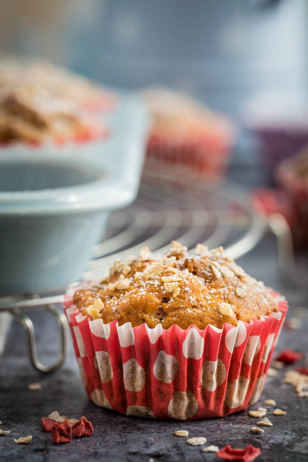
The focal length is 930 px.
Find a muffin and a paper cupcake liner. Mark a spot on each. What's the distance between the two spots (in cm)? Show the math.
Muffin: at (174, 334), depth ≈ 26.5 cm
Paper cupcake liner: at (174, 365), depth ≈ 26.9 cm
Gap in the image plane ≈ 1.0 cm
Depth gap = 26.9 − 26.5 = 0.4 cm
Straight-line distance = √(gap in the image plane² + depth gap²) = √(1.0² + 0.4²) = 1.1 cm
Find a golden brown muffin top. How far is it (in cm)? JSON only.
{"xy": [177, 291], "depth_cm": 27.2}
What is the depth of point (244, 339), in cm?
27.0
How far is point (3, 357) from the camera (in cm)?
33.7
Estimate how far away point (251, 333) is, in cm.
27.2
